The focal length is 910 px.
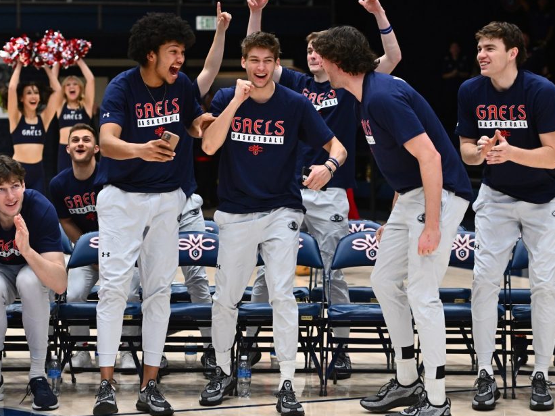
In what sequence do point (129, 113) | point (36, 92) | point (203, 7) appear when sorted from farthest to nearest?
point (203, 7), point (36, 92), point (129, 113)

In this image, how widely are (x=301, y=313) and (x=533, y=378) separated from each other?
131 cm

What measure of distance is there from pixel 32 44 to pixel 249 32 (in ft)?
19.5

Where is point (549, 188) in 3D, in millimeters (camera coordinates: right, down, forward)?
(1479, -105, 4964)

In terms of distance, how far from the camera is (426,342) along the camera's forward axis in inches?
177

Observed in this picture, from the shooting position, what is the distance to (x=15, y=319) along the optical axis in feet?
17.1

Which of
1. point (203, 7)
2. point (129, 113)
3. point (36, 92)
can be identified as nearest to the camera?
point (129, 113)

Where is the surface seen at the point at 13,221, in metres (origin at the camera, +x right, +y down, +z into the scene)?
(-1.41, 0.07, 4.88)

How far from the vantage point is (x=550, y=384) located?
5174 millimetres

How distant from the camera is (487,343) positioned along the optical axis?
496 centimetres

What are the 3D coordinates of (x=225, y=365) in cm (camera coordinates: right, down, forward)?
(-29, 87, 503)

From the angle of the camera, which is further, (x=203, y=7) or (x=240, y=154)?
(x=203, y=7)

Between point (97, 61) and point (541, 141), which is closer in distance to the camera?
point (541, 141)

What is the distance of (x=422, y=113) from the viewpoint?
4516 millimetres

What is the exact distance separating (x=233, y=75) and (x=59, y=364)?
1334 centimetres

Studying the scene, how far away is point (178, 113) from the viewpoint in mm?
4893

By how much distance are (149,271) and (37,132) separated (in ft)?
15.5

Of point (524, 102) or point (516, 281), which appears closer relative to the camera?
point (524, 102)

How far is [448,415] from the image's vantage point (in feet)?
14.7

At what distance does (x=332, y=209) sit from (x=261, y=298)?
738 millimetres

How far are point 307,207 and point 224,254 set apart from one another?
3.63ft

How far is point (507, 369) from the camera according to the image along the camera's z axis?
5869 mm

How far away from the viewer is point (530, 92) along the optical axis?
192 inches
